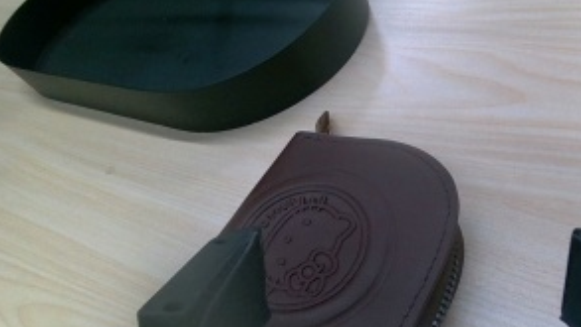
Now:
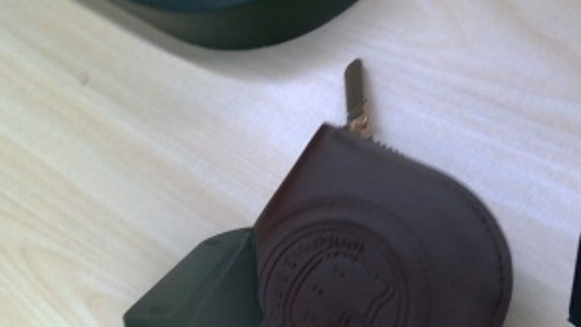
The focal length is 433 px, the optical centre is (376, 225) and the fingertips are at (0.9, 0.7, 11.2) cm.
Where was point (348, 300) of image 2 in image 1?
[315, 241]
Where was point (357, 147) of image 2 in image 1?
[323, 140]
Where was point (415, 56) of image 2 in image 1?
[369, 105]
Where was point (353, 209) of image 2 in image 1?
[320, 176]
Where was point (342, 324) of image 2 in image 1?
[309, 261]
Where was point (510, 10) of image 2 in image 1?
[435, 67]
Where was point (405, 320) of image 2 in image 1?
[368, 245]
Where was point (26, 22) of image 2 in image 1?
[74, 145]
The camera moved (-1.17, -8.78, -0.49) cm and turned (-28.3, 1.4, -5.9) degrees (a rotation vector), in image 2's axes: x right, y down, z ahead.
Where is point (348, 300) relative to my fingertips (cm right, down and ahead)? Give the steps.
Same point in image 1: (315, 241)
Lens distortion: small
Corrected for the turn = (315, 241) rotated by (28.3, -1.4, 5.9) degrees = (307, 4)
Parallax in y = 4 - 300 = -296 px
Pixels from centre = 4 - 225 = -221 px
Depth = (focal length * move down - pixels from centre * move ahead) / parallax = (433 * (-8.78) - (-221) * (-0.49)) / (-296) = (-3801.74 - 108.29) / (-296) = -3910.03 / (-296) = 13.2 cm
Right of the camera = (x - centre x) * depth / focal length = (348 - 376) * 13.2 / 433 = -0.9 cm
Down from the camera = (y - centre y) * depth / focal length = (300 - 225) * 13.2 / 433 = 2.3 cm
From the fingertips = (right, down, depth) - fingertips = (-0.9, 2.3, 13.2) - (0.9, 0.7, 11.2) = (-1.8, 1.6, 2.0) cm
Would closing now pinch that exact spot? no
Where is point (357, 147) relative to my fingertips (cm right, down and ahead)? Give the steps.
Same point in image 1: (323, 140)
Lens distortion: small
Corrected for the turn = (323, 140) rotated by (28.3, -1.4, 5.9) degrees = (321, -139)
Parallax in y = -139 - 147 = -286 px
Pixels from centre = -139 - 225 = -364 px
Depth = (focal length * move down - pixels from centre * move ahead) / parallax = (433 * (-8.78) - (-364) * (-0.49)) / (-286) = (-3801.74 - 178.36) / (-286) = -3980.1 / (-286) = 13.9 cm
Right of the camera = (x - centre x) * depth / focal length = (357 - 376) * 13.9 / 433 = -0.6 cm
Down from the camera = (y - centre y) * depth / focal length = (147 - 225) * 13.9 / 433 = -2.5 cm
From the fingertips = (right, down, depth) - fingertips = (-0.6, -2.5, 13.9) - (0.9, 0.7, 11.2) = (-1.5, -3.2, 2.7) cm
Would closing now pinch that exact spot? no
